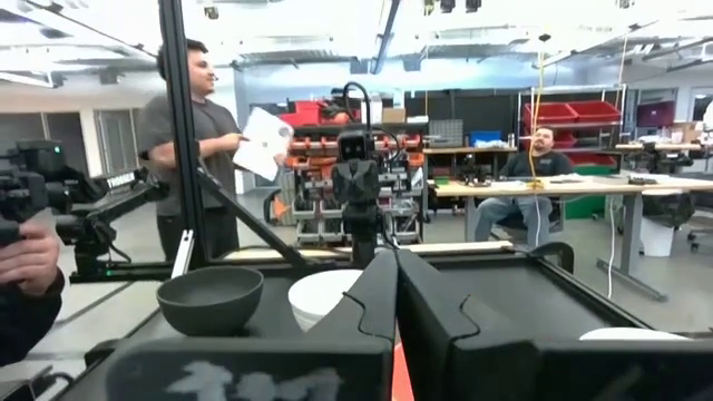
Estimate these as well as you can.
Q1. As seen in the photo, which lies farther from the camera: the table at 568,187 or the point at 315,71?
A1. When the table at 568,187 and the point at 315,71 are compared by camera distance, the farther is the point at 315,71.

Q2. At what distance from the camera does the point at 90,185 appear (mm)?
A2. From the viewpoint of this photo, the point at 90,185 is 736 millimetres away.

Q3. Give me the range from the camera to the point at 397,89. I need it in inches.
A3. The point at 397,89 is at a depth of 187.3 inches.

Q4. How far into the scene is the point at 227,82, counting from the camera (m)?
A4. Looking through the camera, the point at 227,82 is about 4.785 metres away.

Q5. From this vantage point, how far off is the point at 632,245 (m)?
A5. The point at 632,245 is at a depth of 2.465 metres.

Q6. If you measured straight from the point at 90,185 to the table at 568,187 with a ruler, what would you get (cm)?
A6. The actual distance between the point at 90,185 and the table at 568,187 is close to 231.8 centimetres.

